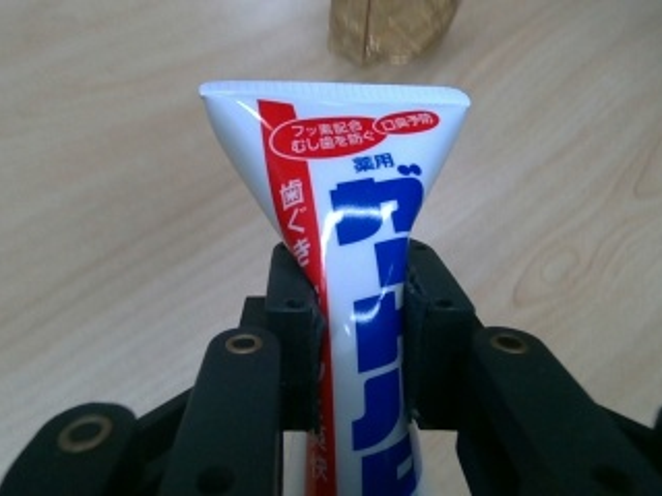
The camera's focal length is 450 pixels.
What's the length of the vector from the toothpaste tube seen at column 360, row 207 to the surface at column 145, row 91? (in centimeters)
I get 20.5 cm.
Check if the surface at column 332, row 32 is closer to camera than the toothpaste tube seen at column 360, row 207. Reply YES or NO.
NO.
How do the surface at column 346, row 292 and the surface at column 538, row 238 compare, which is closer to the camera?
It's the surface at column 346, row 292.
